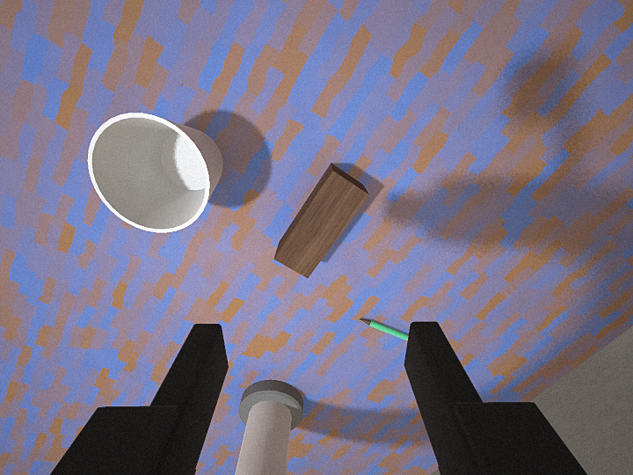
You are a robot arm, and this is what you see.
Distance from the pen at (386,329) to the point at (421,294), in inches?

The distance is about 2.4 in.

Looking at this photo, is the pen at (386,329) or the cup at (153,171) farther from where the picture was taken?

The pen is farther.

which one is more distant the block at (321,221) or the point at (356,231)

The point at (356,231) is the more distant one.

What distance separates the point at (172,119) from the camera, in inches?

Estimated at 11.1 in.

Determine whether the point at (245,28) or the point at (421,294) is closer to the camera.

Going with the point at (245,28).

